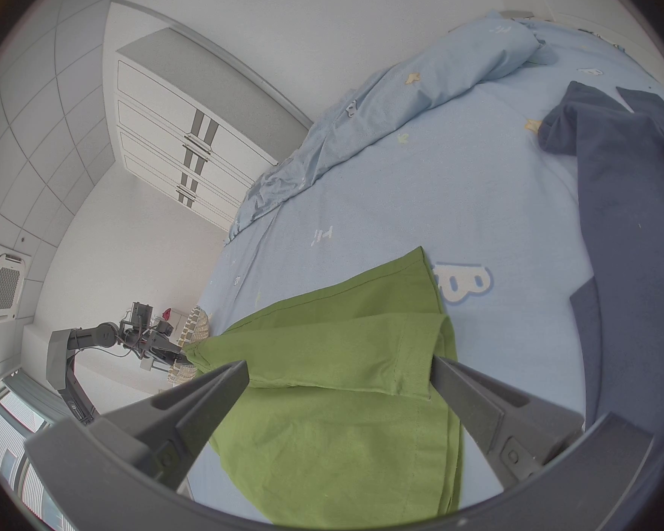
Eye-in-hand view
Depth-wise, of the surface at [315, 242] and the surface at [401, 333], the nearer is the surface at [401, 333].
From the viewpoint of this photo, the surface at [405, 303] is 16 cm away.
Seen from the camera, the surface at [310, 107] lies at a depth of 122 cm.
From the viewpoint of this photo, the surface at [280, 287] is 35 cm away.
